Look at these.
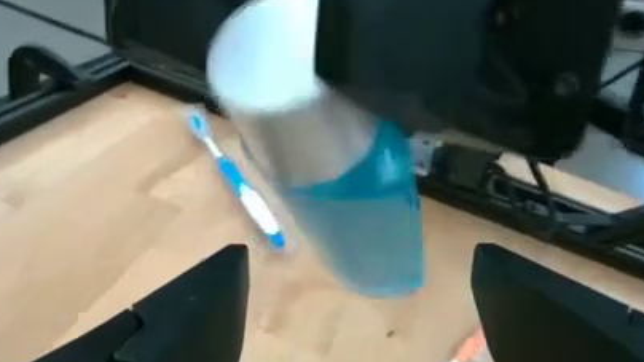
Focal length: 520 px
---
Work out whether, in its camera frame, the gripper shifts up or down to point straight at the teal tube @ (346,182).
up

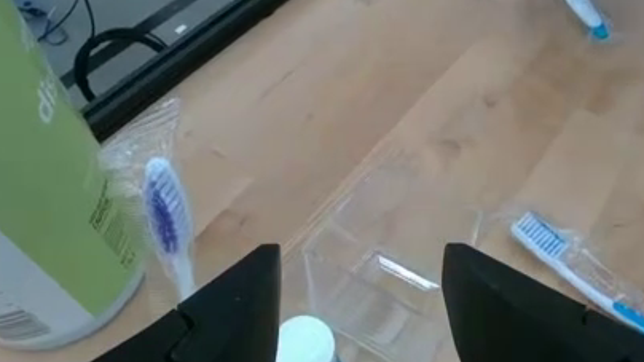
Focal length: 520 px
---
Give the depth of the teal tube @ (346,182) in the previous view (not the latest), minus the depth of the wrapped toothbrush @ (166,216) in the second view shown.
-76 mm

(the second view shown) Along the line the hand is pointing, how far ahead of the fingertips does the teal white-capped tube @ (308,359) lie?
approx. 54 mm

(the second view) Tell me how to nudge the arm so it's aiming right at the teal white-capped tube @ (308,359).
left: 11 mm, down: 71 mm

